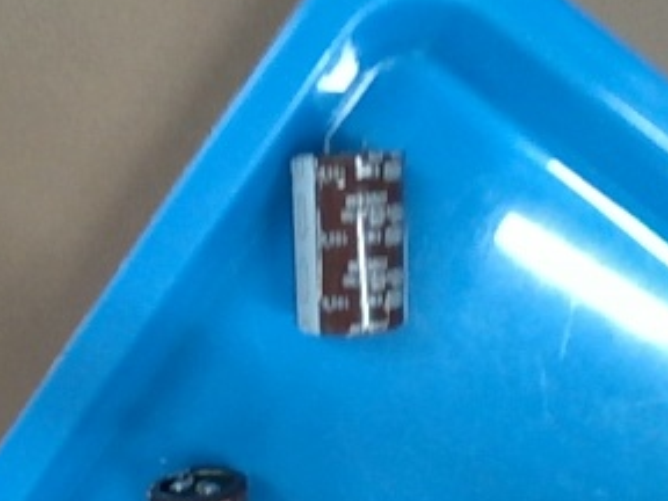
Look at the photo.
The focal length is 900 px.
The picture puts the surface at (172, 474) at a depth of 25.9 centimetres.
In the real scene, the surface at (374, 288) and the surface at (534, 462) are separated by 8.1 centimetres, point to point.
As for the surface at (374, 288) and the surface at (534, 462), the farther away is the surface at (534, 462).
